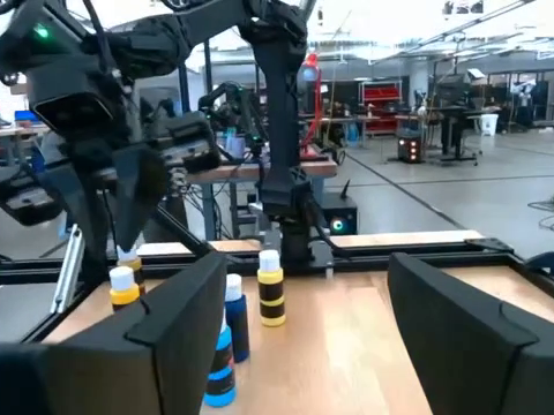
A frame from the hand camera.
Operator: Is the small blue paint bottle seen at (221, 393) located on the left relative to the gripper in this image? Return a boolean.
Robot: true
Operator: remaining TCP advance to the small blue paint bottle seen at (221, 393)? Tell me briefly.
Robot: That'd be 7.1 in.
Operator: Where does the small blue paint bottle seen at (221, 393) lie vertically with respect to the gripper's line of approach, according to the wrist camera? Tell me briefly.
Robot: Target offset 9.7 in down.
